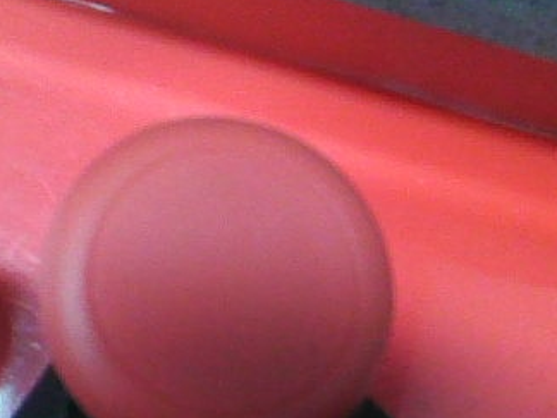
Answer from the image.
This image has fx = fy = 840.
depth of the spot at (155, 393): 8 cm.
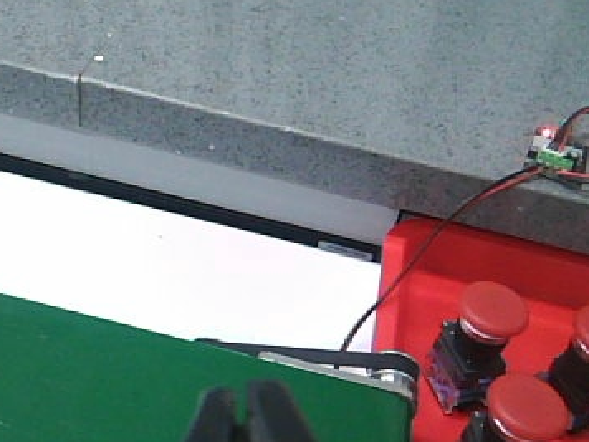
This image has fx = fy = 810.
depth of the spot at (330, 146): 51 cm.
